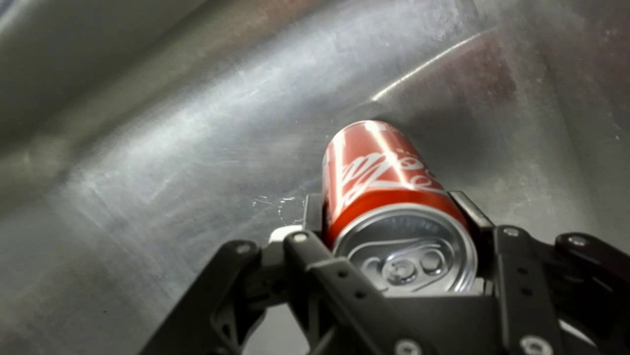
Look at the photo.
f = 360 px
Pixel column 282, row 119 appears at a camera distance of 24.1 centimetres.
From the can @ column 379, row 167 to pixel column 71, row 258 it is 26.6 centimetres.
The vector from pixel column 523, row 306 to pixel column 380, row 310 has a length of 3.2 centimetres.
From the viewpoint of this photo, pixel column 380, row 310 is 7.9 centimetres away.
In this image, pixel column 71, row 258 is behind pixel column 523, row 306 by roughly 20.4 centimetres.
In terms of distance to the camera, between pixel column 437, row 258 and pixel column 393, row 327 the larger belongs to pixel column 437, row 258.
